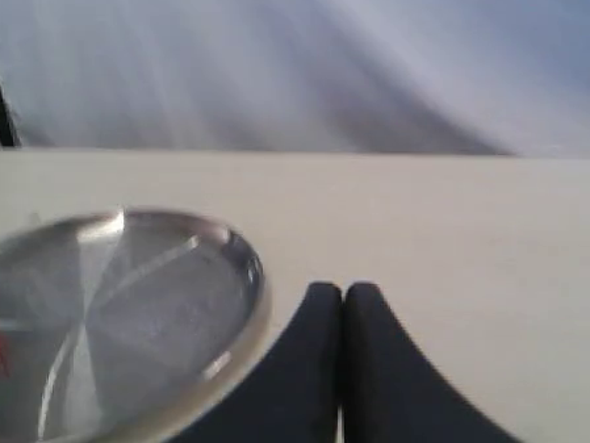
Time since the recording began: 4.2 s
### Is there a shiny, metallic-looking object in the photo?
Yes, there is.

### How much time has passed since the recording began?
4.2 seconds have passed since the recording began.

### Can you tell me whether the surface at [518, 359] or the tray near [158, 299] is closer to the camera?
The surface at [518, 359] is nearer.

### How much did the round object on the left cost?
Can't tell from the photo.

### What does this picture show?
A blurry close view of a shiny silver round pan or tray on a pale tabletop, with dark gripper fingers at the bottom and a whitish, sheet-like backdrop behind.

